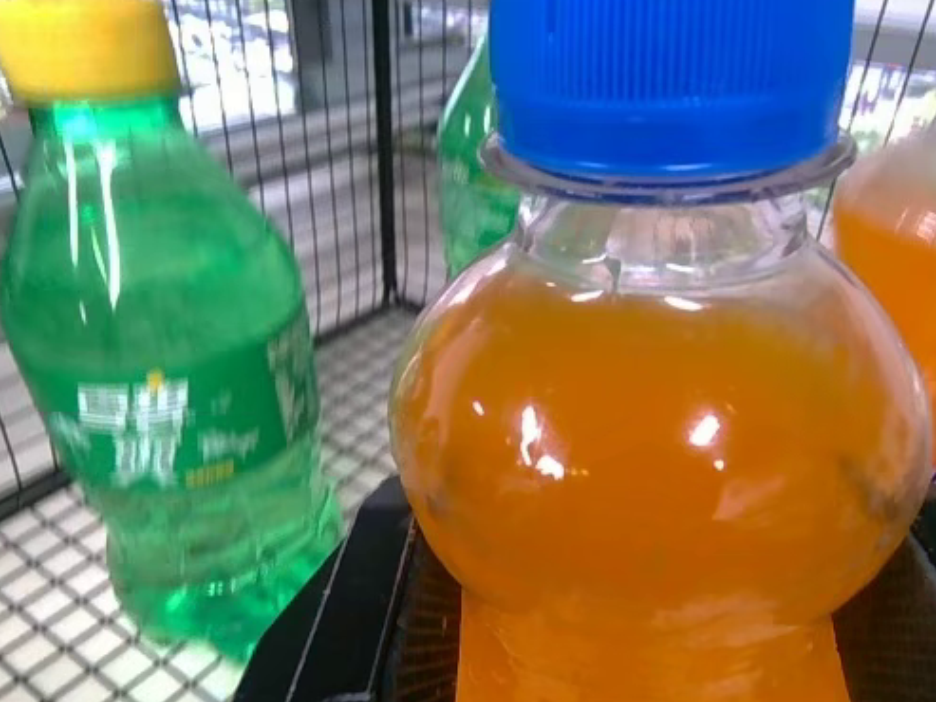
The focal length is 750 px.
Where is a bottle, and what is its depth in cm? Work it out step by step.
Pixel: (152, 308)
Opposite edges: (21, 368), (290, 252)
Size in pixels = sqrt((290 - 21)^2 + (368 - 252)^2) = 293 px
Real size: about 6.3 cm
Depth = focal length * real size / size in pixels = 750 * 6.3 / 293 = 16.1 cm
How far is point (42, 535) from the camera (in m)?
0.251
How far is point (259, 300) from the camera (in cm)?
16.7
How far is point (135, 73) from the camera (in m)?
0.140
